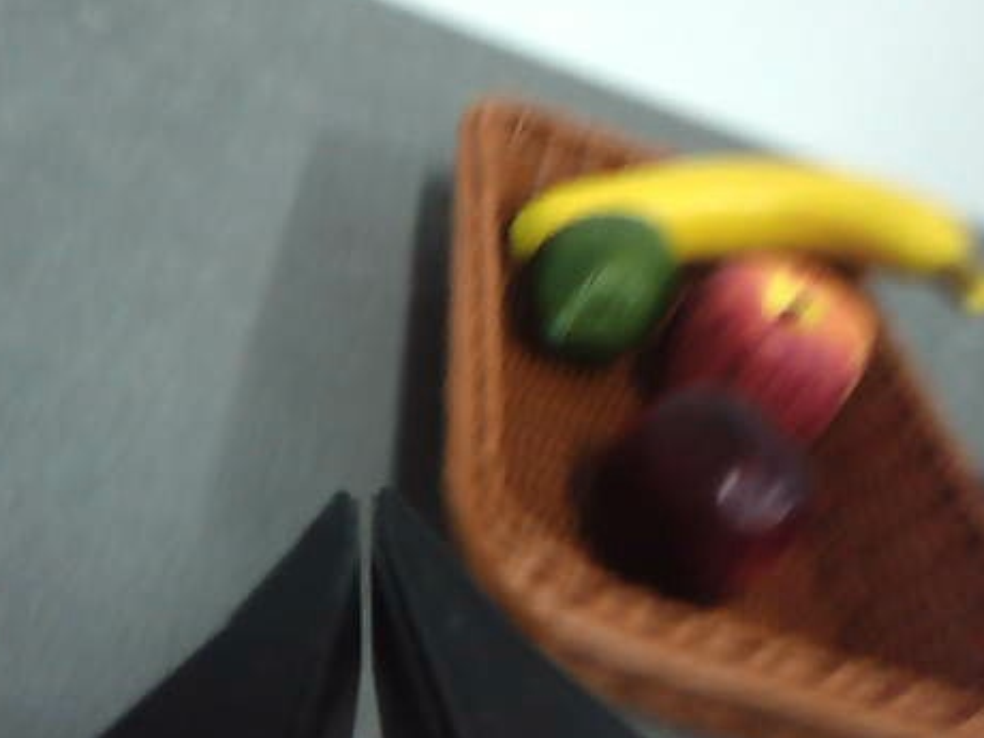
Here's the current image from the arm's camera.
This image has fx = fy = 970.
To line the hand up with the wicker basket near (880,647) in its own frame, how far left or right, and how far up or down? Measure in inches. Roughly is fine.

7 to the right; 6 down

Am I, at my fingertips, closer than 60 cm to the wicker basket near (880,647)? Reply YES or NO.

YES

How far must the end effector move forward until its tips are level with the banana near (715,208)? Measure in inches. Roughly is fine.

12

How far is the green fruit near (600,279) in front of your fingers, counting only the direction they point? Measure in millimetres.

244

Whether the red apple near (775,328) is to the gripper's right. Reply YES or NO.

YES

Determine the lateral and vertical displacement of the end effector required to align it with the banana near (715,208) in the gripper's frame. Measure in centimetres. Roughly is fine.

15 to the right; 5 down

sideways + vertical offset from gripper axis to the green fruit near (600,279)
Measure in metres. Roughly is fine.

0.09 to the right; 0.06 down

